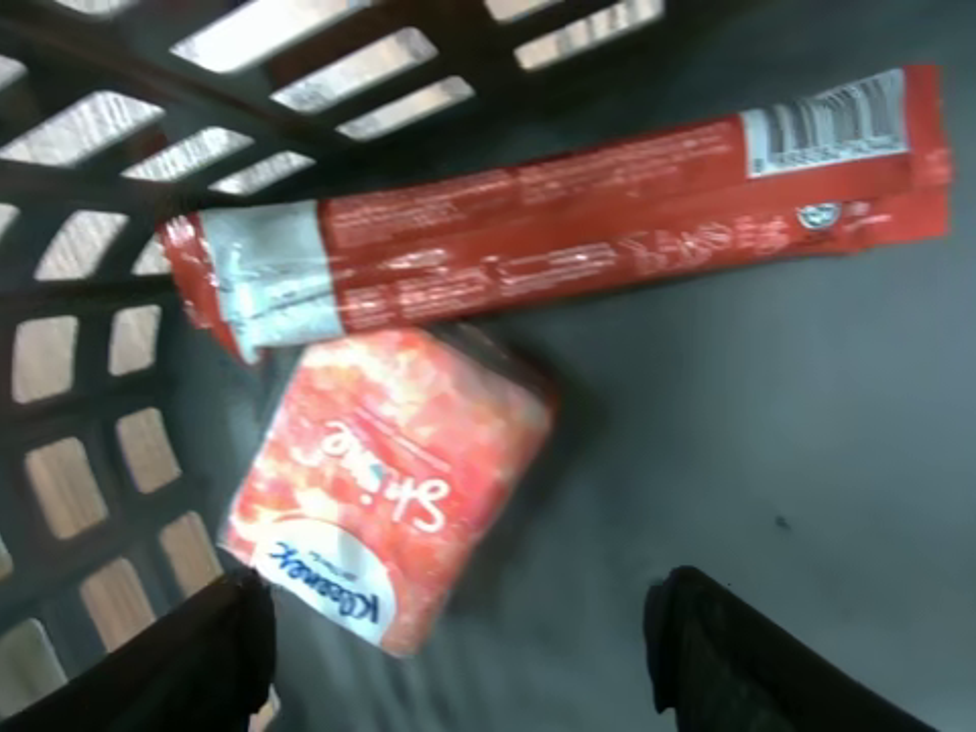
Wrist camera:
Q1. After rotating the picture a whole turn, is the long red wrapper on the right or left of the red tissue pack?
A1. right

Q2. If the red tissue pack slid steadily rightward across the picture while the long red wrapper stayed put, would their side-to-side gap shrink at first?
A2. yes

Q3. Treating the picture as a map oriented with south at the top, which is further south: the red tissue pack or the long red wrapper?
A3. the long red wrapper

